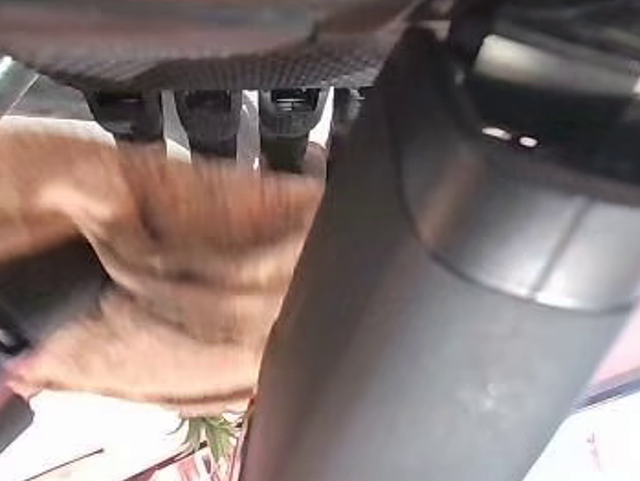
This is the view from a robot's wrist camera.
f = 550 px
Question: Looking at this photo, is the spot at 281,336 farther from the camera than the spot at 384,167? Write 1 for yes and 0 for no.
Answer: 1

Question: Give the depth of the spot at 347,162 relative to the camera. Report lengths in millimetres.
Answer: about 74 mm

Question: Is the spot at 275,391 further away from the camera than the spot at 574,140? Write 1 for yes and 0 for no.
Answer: 1

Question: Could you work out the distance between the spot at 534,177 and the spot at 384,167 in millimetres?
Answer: about 16 mm

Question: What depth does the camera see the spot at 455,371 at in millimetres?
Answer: about 69 mm

